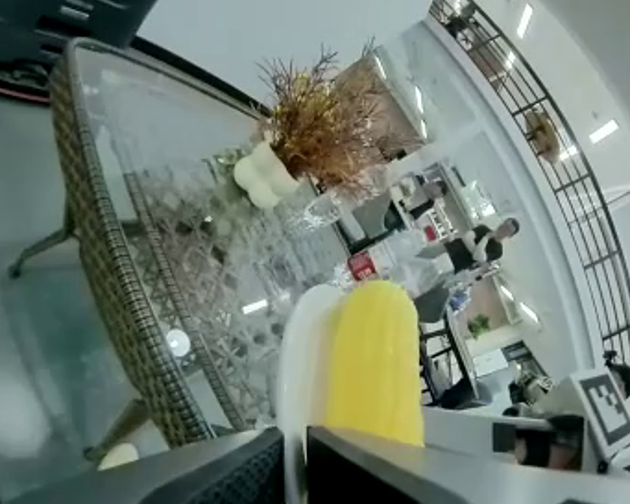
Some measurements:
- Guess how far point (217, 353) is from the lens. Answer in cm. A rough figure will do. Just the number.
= 26
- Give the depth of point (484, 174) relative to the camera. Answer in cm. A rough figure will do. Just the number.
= 418
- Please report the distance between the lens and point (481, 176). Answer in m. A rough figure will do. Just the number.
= 4.21
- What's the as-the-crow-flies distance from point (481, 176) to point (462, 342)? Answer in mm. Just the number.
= 3235
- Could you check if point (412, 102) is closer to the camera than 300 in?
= Yes.
